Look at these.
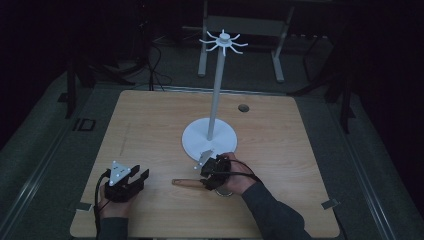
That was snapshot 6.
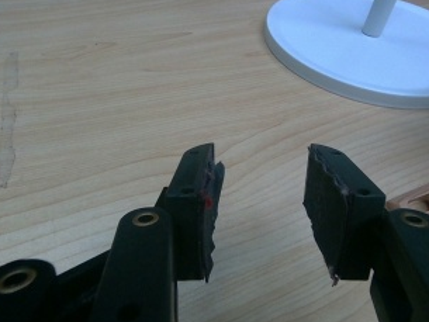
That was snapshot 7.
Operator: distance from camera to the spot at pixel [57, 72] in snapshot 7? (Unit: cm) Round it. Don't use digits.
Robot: twenty-five centimetres
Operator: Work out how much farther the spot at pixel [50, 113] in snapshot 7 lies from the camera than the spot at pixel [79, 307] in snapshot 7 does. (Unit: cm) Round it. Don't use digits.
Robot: sixteen centimetres
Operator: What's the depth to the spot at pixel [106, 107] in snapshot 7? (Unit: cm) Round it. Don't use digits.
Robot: twenty-three centimetres
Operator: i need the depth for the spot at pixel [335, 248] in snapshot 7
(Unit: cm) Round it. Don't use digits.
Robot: eight centimetres
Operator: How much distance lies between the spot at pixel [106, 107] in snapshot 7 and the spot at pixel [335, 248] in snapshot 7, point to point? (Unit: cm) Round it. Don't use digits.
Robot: nineteen centimetres
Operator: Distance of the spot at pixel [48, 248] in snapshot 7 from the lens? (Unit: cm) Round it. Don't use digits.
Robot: sixteen centimetres
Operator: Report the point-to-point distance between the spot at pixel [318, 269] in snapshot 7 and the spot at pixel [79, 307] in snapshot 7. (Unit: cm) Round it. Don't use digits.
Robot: twelve centimetres
